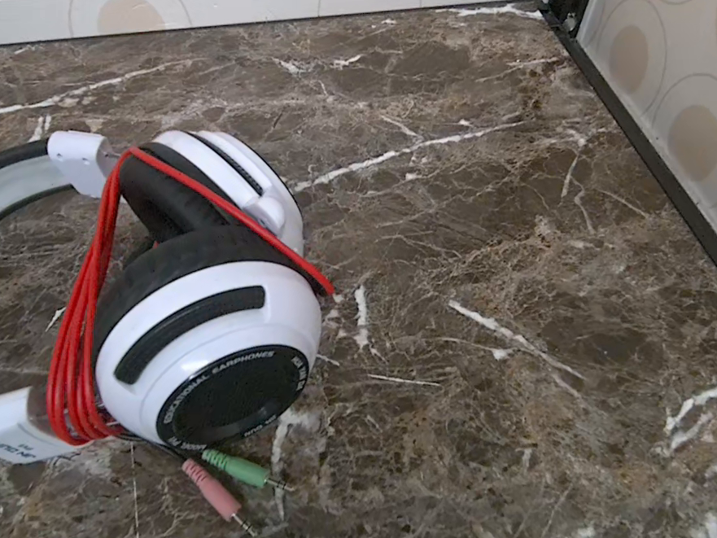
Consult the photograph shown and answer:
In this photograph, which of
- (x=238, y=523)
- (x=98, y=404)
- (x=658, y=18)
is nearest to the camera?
(x=98, y=404)

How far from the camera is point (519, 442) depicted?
0.28 metres

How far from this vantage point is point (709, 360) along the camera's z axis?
0.30m

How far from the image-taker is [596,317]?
1.049ft

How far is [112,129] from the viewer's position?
40.9 cm

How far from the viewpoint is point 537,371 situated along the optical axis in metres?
0.30

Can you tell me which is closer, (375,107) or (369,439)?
(369,439)

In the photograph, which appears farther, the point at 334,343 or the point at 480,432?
the point at 334,343

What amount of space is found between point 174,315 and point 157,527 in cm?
10.8

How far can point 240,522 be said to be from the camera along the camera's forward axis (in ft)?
0.83

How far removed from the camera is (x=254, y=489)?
10.44 inches

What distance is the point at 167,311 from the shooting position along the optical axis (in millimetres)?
210

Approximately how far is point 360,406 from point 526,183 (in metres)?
0.20

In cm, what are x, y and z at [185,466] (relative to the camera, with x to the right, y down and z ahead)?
(-8.1, 8.8, 26.5)

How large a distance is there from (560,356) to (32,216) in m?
0.34

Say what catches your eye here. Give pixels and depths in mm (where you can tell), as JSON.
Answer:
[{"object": "white-and-black headphones", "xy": [153, 295], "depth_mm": 212}, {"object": "red cable", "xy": [80, 311]}]

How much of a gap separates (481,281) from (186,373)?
0.19m

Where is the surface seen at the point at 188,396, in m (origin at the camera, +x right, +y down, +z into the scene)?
(-0.065, 0.046, 0.216)
